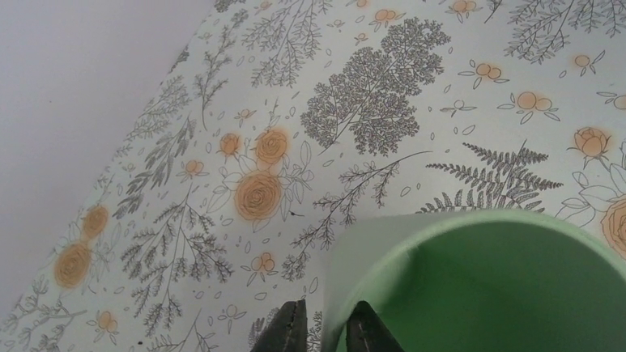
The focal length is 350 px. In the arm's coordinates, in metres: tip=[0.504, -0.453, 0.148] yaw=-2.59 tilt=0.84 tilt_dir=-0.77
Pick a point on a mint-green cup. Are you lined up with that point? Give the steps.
Mint-green cup: pixel (513, 307)
Going straight down, the gripper lands at: (325, 319)
Gap right in the picture ≈ 0.056 m
Gap up in the picture ≈ 0.004 m
Picture right, in the arm's axes = (cos(yaw), sin(yaw)) = (cos(-2.59), sin(-2.59)) = (-0.852, -0.524)
Picture up, in the arm's axes = (-sin(yaw), cos(yaw)) = (0.524, -0.852)
Move = gap right × picture right + gap up × picture up = 0.056 × (-0.852, -0.524) + 0.004 × (0.524, -0.852) = (-0.046, -0.033) m
New position = tip + move = (0.504, -0.453) + (-0.046, -0.033) = (0.458, -0.486) m
Length of the move = √((-0.046)² + (-0.033)²) = 0.057 m
Lined up (within 0.02 m)? 0.057 ≥ 0.02, so no
